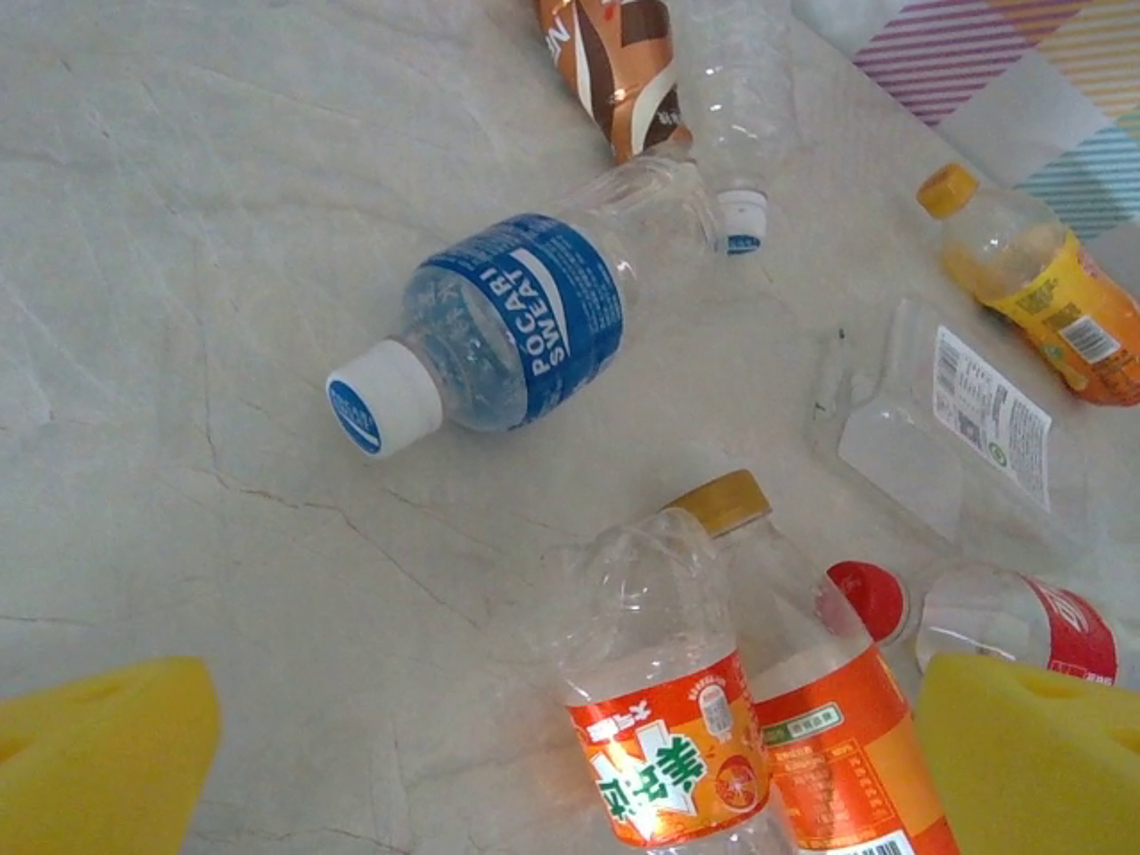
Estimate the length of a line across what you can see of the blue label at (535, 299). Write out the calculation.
Physical size ≈ 5.7 cm
Edge pixels: (492, 227), (585, 383)
Size in pixels = √((585 - 492)² + (383 - 227)²) = 182 px
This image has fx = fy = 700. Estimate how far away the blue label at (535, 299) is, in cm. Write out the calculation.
Distance = focal length × physical size / size in pixels = 700 × 5.7 / 182 = 21.9 cm
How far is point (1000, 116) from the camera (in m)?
0.52
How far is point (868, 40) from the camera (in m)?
0.50
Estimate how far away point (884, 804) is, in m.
0.21
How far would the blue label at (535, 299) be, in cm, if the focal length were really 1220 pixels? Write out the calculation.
Distance = focal length × physical size / size in pixels = 1220 × 5.7 / 182 = 38.2 cm
